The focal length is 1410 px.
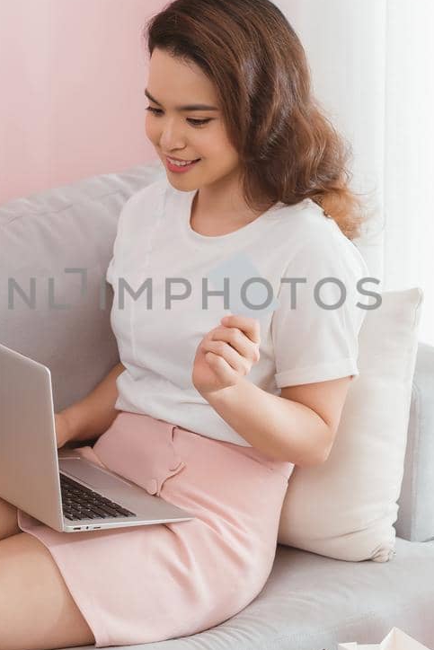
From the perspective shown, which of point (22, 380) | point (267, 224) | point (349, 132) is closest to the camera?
point (22, 380)

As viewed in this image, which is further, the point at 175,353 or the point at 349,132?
the point at 349,132

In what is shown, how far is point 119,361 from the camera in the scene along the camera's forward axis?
223cm

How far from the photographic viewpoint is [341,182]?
79.1 inches

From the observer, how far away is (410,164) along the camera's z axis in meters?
2.33

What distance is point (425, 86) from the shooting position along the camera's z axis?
90.5 inches

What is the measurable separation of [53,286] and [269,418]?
0.52 metres

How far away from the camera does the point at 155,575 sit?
1.79m

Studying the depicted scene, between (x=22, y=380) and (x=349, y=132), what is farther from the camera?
(x=349, y=132)

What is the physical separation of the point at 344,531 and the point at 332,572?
61 mm

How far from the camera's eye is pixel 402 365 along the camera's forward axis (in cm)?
205

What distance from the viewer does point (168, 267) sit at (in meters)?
2.01

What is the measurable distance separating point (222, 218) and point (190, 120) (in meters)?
0.16

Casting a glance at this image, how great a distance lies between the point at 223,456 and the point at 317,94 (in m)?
0.84

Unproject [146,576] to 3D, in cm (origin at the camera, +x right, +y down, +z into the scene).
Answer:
(-9, 32, 178)

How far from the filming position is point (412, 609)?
1953 millimetres

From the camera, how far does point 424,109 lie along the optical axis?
7.57ft

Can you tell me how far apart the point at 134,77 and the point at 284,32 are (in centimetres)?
75

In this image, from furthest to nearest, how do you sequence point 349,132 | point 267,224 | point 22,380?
point 349,132
point 267,224
point 22,380

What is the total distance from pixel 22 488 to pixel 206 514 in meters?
0.25

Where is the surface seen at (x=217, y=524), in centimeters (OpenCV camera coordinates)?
(0, 26, 185)

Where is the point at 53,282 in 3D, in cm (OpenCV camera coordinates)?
(-25, -7, 216)
